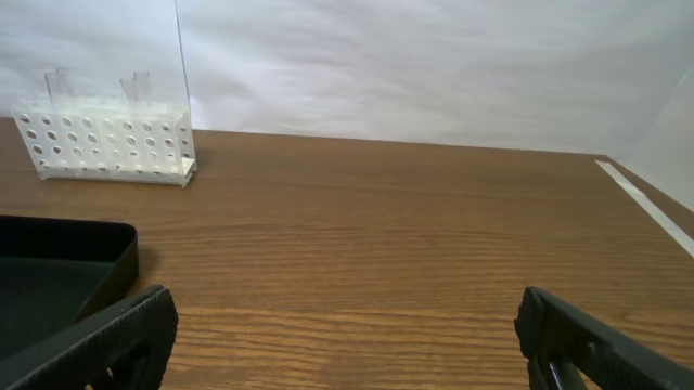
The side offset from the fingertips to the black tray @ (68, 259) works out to 26.8 centimetres left.
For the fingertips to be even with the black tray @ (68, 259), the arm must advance 19.1 centimetres.
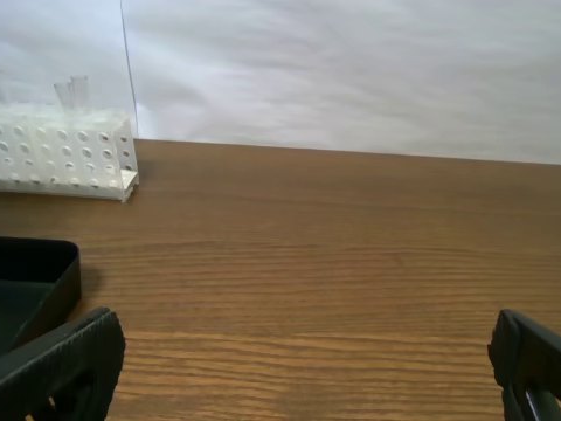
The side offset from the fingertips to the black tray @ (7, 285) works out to 26.3 centimetres left.
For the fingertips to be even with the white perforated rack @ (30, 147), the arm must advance 32.1 centimetres.
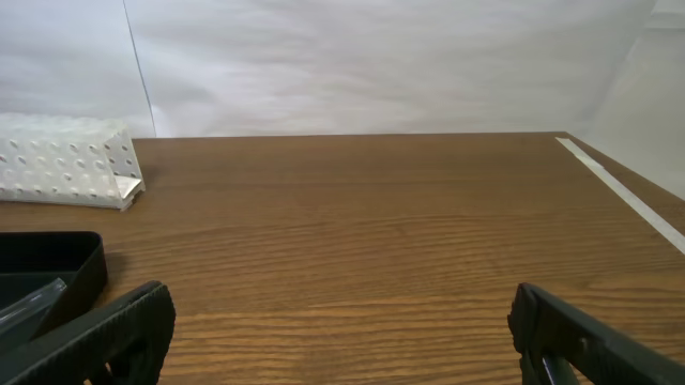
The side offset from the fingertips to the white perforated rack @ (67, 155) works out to 31.3 centimetres left.
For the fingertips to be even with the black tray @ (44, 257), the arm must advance 17.5 centimetres.
